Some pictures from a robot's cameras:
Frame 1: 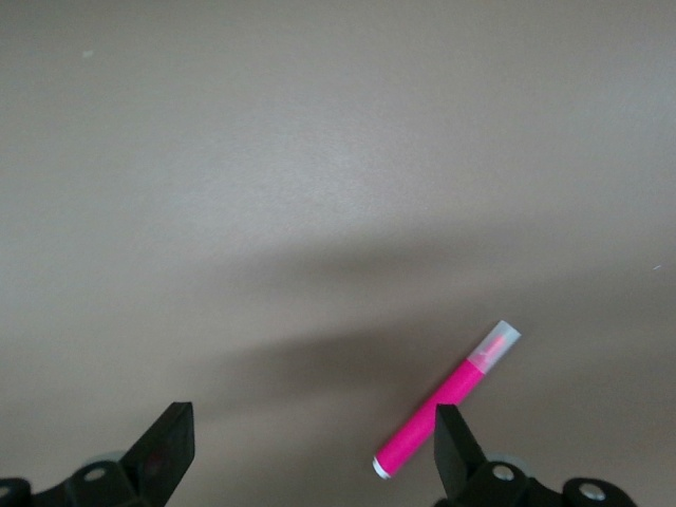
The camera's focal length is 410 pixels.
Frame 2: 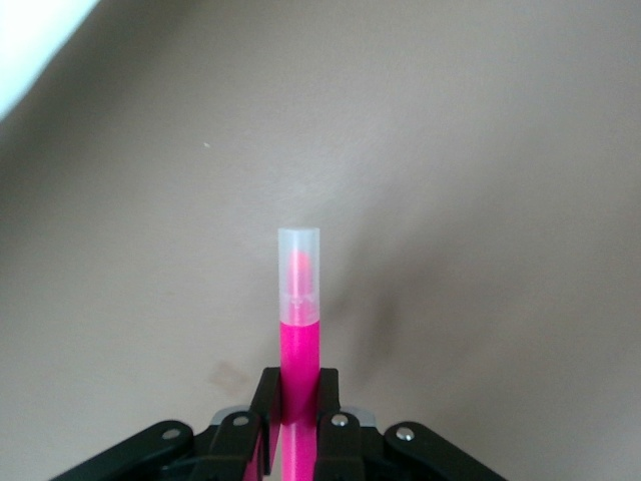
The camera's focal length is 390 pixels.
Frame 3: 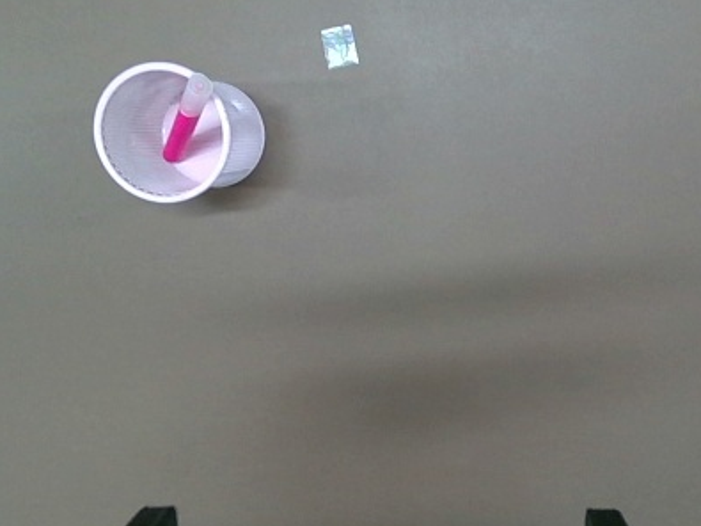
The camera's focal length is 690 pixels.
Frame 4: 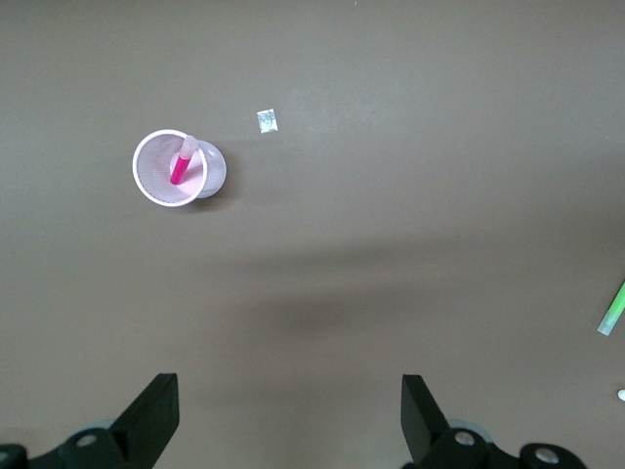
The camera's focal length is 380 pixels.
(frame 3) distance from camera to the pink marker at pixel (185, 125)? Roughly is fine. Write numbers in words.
forty-eight centimetres
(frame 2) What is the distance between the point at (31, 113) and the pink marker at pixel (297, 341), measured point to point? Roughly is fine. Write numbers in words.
thirty-two centimetres
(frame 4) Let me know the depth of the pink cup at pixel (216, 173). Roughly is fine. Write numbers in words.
forty-nine centimetres
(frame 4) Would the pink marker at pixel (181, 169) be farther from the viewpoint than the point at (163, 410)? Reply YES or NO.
YES
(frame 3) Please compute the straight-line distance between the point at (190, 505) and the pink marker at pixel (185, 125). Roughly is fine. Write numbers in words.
thirty-three centimetres
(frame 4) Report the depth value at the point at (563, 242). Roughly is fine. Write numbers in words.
fifty-four centimetres
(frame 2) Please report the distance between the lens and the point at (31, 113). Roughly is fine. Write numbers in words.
thirty-one centimetres
